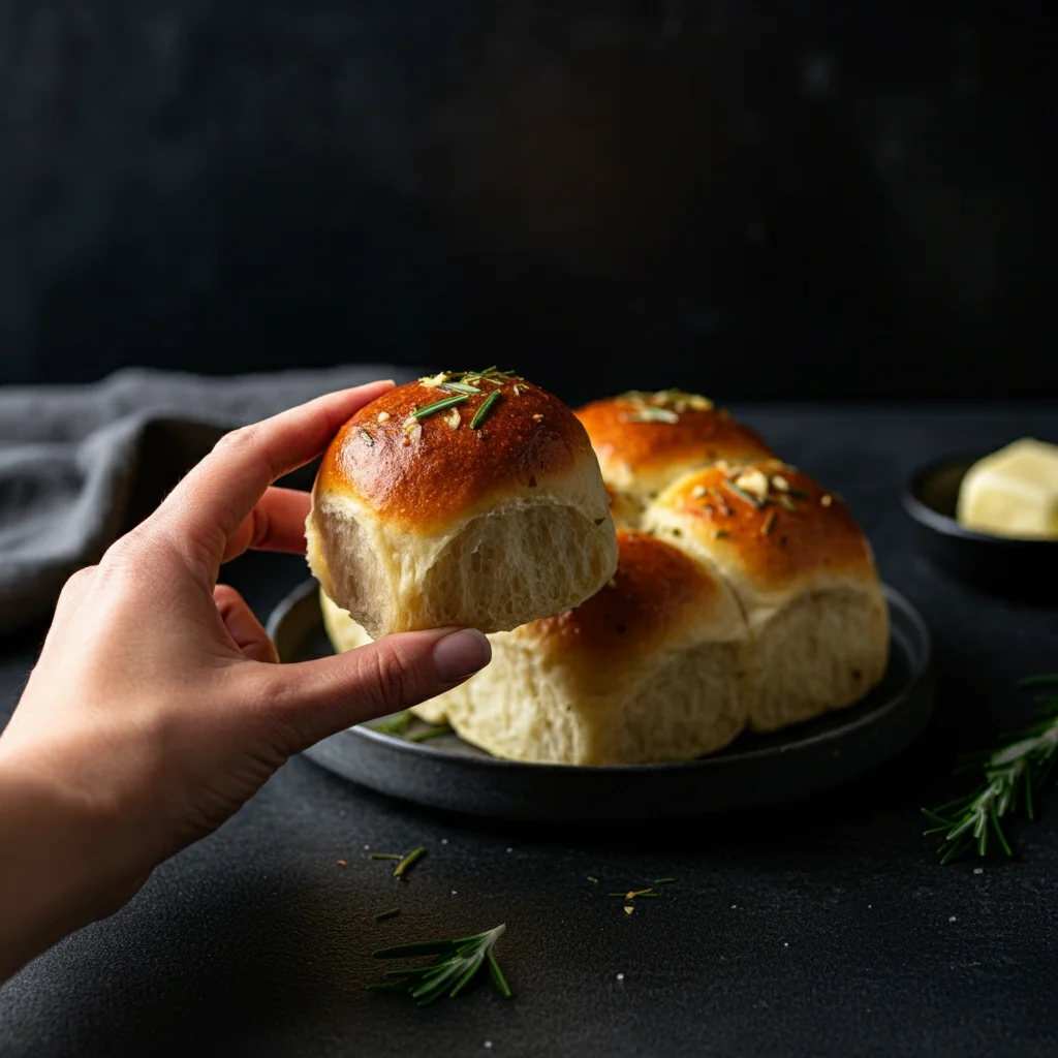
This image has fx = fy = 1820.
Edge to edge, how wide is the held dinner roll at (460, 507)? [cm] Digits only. 7.0
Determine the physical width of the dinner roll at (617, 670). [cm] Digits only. 7.1
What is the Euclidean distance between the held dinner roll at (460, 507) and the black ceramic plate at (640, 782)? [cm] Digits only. 10.8
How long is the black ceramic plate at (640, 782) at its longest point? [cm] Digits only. 18.6
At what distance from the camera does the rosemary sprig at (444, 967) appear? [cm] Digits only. 48.7
